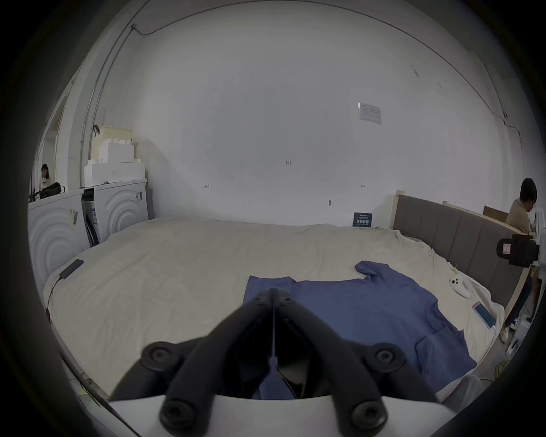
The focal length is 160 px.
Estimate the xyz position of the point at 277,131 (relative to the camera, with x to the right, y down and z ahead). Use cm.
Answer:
(3.1, -64.8, 108.9)

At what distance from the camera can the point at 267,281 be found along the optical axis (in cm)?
50.5

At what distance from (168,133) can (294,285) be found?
5.057ft

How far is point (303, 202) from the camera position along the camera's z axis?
47.66 inches

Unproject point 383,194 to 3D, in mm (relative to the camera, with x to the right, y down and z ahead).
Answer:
(921, -204, 1146)

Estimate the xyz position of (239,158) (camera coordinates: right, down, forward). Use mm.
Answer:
(-257, -459, 1154)

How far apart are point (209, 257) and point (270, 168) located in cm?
79.2

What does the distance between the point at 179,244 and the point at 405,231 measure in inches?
57.07

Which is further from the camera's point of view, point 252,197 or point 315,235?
point 252,197

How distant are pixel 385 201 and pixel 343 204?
0.41 metres

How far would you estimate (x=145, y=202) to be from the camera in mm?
1130

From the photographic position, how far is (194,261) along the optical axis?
0.59m

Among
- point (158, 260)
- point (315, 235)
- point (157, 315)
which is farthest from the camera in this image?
point (315, 235)

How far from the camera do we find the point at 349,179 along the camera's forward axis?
114.2 centimetres

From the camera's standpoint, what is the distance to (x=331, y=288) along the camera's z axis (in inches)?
18.68

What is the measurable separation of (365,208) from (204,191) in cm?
132.5

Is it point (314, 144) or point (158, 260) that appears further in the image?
point (314, 144)

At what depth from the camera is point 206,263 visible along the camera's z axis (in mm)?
589

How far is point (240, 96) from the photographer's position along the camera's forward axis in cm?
102.1

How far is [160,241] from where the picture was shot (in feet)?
2.39

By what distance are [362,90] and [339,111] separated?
342mm

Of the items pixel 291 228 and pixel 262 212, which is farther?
pixel 262 212

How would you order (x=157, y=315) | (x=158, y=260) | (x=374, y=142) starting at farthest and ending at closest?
1. (x=374, y=142)
2. (x=158, y=260)
3. (x=157, y=315)
